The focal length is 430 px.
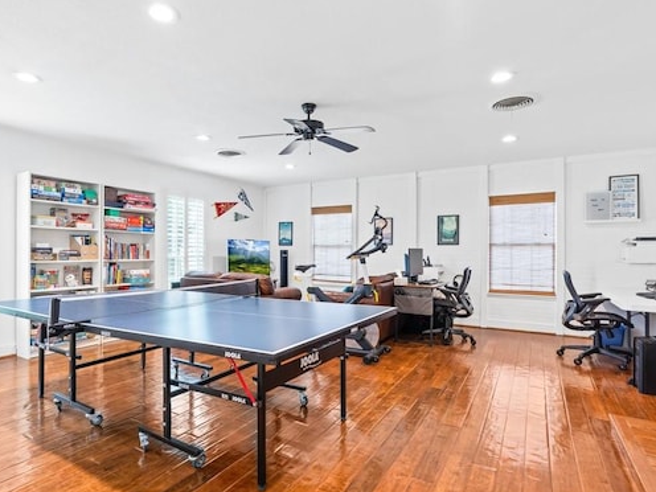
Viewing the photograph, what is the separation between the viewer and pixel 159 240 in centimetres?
641

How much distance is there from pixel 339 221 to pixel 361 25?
5.67 metres

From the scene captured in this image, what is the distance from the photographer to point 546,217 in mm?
6778

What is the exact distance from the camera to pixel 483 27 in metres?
2.87

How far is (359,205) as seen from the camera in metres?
8.15

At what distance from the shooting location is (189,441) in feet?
9.35

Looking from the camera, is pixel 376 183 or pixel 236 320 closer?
pixel 236 320

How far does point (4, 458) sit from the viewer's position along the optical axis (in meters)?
2.52

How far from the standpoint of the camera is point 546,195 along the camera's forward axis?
6713 mm

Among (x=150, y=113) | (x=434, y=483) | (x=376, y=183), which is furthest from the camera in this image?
(x=376, y=183)

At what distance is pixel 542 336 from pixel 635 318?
1.11 m

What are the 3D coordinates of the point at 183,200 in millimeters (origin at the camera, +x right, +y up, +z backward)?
(-2428, 761, -7087)

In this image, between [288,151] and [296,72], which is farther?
[288,151]

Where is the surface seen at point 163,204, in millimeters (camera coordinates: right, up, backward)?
(-2511, 633, -6428)

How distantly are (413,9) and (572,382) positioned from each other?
3.62 metres

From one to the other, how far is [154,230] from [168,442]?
13.7 feet

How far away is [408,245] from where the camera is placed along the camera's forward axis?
25.2 feet

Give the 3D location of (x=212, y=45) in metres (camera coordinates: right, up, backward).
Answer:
(-0.81, 1.40, -3.01)

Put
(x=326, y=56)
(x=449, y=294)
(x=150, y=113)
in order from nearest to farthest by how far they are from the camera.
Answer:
(x=326, y=56) < (x=150, y=113) < (x=449, y=294)

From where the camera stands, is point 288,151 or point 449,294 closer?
point 288,151

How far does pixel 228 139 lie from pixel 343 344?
322 centimetres

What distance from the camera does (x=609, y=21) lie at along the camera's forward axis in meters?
2.87

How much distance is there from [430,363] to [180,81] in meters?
3.78
